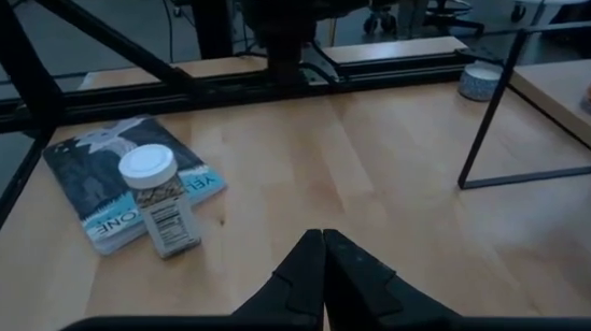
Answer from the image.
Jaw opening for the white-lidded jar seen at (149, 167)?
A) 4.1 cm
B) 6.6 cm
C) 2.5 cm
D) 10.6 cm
A
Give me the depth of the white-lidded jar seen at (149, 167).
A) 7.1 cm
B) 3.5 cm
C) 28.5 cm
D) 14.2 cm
C
